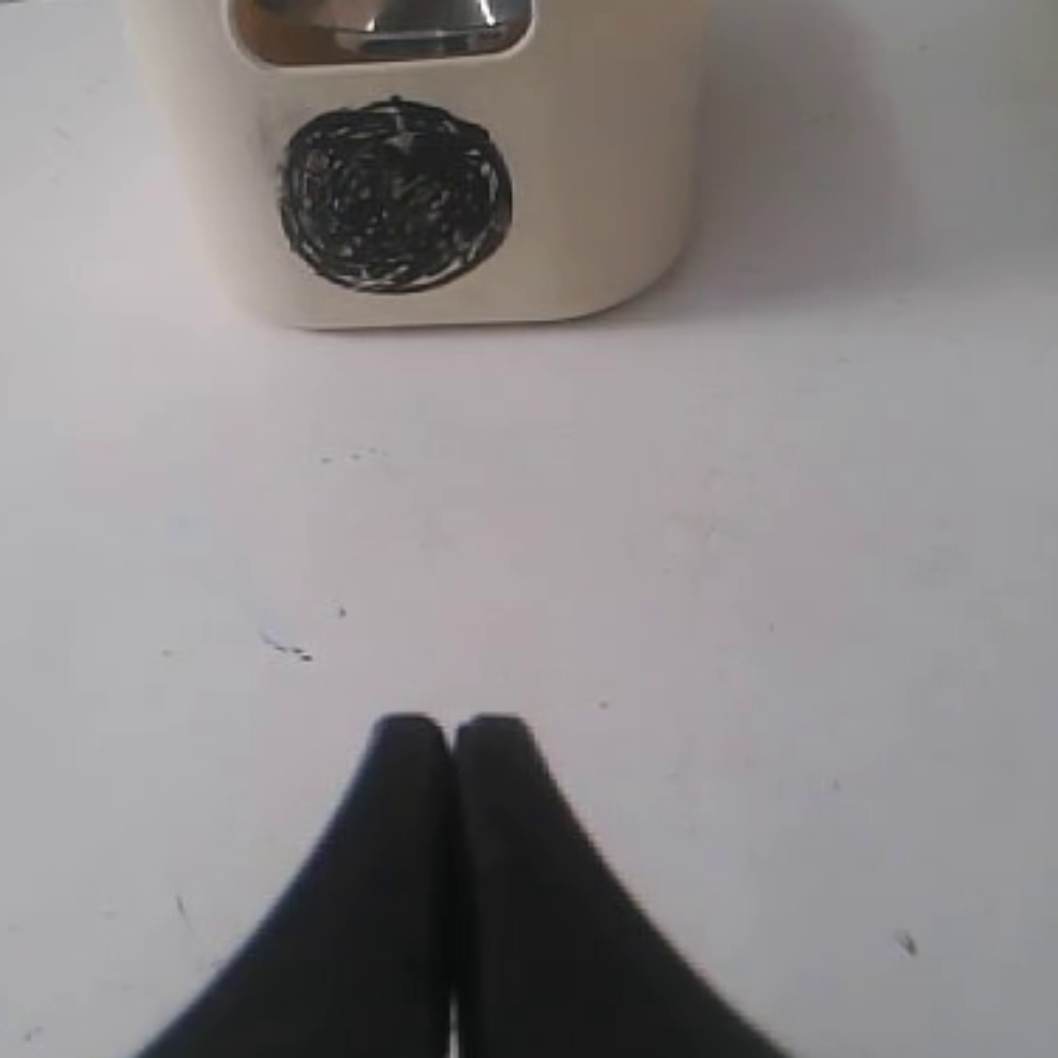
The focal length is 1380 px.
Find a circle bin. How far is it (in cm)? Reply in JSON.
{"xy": [389, 173], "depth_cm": 38.6}
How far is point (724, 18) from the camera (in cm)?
58.5
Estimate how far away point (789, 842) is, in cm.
27.5
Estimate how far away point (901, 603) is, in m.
0.32
